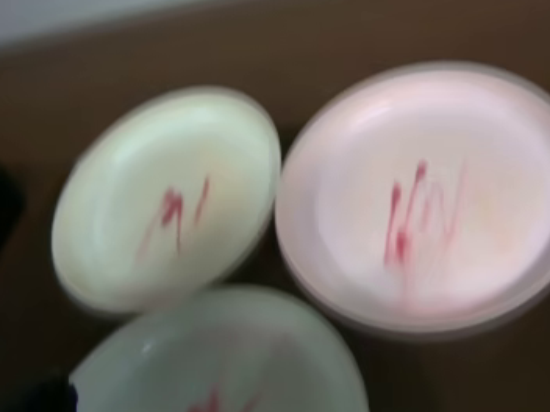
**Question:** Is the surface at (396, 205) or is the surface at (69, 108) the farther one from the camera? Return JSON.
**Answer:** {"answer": "surface at (69, 108)"}

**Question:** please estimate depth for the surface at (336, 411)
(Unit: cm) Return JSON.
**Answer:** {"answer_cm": 25.7}

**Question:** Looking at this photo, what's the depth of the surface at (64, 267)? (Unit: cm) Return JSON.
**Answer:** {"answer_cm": 37.8}

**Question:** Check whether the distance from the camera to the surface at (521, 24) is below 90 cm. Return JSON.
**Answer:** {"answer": true}

